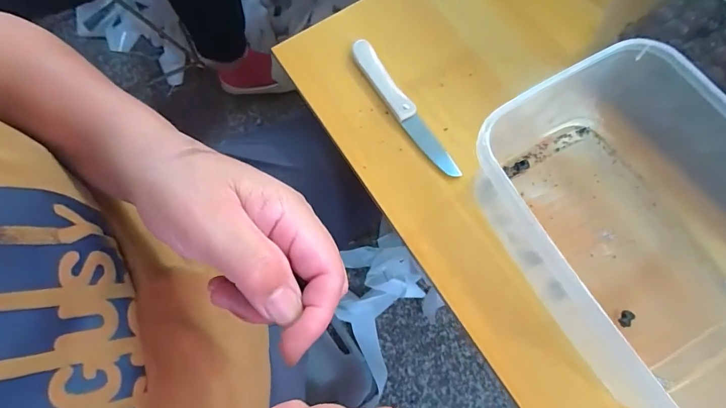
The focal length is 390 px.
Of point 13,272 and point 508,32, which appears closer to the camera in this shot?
point 13,272

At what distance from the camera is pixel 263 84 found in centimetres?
93.7

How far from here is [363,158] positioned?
1.169 ft

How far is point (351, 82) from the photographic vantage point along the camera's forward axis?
14.92 inches

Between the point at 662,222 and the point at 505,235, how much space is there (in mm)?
130

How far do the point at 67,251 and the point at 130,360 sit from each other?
62 millimetres

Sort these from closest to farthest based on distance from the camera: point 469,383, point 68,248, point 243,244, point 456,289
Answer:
point 243,244 < point 68,248 < point 456,289 < point 469,383

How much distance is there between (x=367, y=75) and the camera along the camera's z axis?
14.71 inches

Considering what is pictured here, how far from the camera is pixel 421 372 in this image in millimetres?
757

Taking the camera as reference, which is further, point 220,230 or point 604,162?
point 604,162

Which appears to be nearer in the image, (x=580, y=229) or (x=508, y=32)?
(x=580, y=229)

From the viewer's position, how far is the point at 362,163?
353 millimetres

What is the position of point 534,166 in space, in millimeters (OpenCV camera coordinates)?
(150, -32, 342)

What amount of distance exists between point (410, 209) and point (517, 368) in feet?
0.48

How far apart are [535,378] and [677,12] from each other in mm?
337

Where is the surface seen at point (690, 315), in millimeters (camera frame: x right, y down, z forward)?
(251, 85, 300)

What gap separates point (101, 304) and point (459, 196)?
26.4 cm

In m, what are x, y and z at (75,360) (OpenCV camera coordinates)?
(-0.134, 0.073, 0.182)

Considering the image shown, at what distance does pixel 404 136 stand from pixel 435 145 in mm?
30

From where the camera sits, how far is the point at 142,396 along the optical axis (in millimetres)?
196

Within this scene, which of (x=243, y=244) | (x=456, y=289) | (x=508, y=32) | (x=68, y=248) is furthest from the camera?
(x=508, y=32)

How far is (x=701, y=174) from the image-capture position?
0.32 metres

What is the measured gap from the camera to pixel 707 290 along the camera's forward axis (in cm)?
30.6
